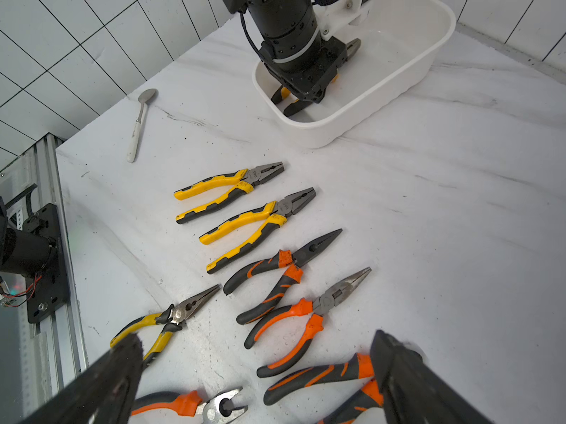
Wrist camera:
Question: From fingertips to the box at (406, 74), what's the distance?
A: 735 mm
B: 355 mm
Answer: B

